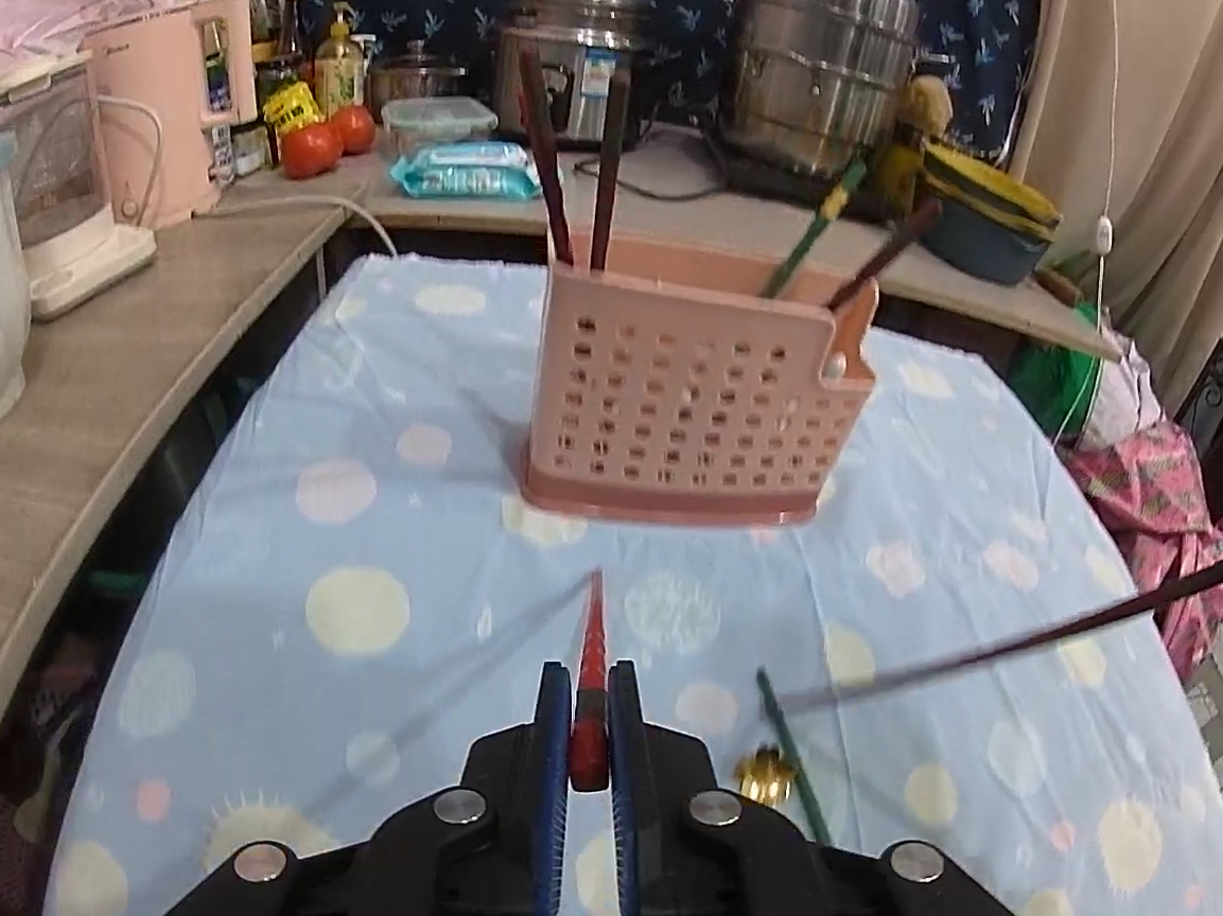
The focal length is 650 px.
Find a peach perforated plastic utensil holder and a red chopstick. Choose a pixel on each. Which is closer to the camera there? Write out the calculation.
Peach perforated plastic utensil holder: pixel (683, 398), depth: about 31.8 cm
Red chopstick: pixel (536, 102), depth: about 21.6 cm
Compare the depths: 21.6 < 31.8
Answer: red chopstick
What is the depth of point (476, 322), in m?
0.500
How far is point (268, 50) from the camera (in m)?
0.799
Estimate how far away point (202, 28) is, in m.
0.433
